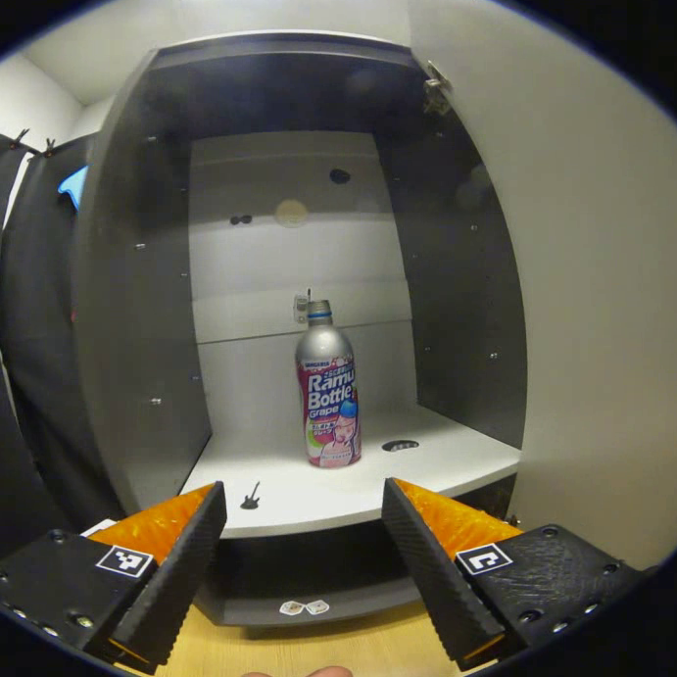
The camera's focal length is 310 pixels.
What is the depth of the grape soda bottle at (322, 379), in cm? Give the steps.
Real size ≈ 5.7 cm
Endpoints: (299, 382), (356, 376)
Apparent size = √((356 - 299)² + (382 - 376)²) = 57 px
Distance from the camera = focal length × real size / apparent size = 310 × 5.7 / 57 = 31.0 cm
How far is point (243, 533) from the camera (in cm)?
19.7
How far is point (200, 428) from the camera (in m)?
0.398
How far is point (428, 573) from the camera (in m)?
0.070
